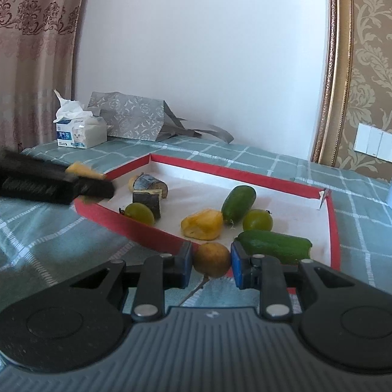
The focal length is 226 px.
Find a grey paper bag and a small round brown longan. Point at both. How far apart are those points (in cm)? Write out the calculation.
Grey paper bag: pixel (128, 120), depth: about 59.0 cm
Small round brown longan: pixel (211, 259), depth: about 12.4 cm
Gap in the image plane: about 33.7 cm
Depth gap = 59.0 - 12.4 = 46.6 cm
Total distance = sqrt(gap in the image plane^2 + depth gap^2) = sqrt(33.7^2 + 46.6^2) = 57.5 cm
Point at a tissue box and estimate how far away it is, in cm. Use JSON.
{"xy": [80, 134], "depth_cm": 49.9}
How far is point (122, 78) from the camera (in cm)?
89.9
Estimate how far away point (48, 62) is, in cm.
78.3
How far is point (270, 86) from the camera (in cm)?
70.1
